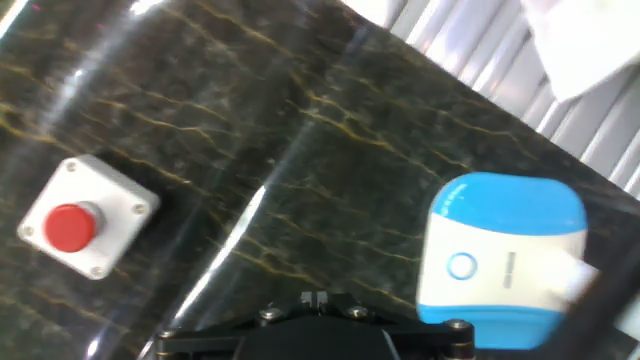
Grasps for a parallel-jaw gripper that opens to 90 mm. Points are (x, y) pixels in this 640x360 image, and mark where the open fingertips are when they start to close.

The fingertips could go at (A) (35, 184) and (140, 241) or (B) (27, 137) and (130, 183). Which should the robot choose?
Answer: A

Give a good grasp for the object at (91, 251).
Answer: [[30, 185], [138, 250]]

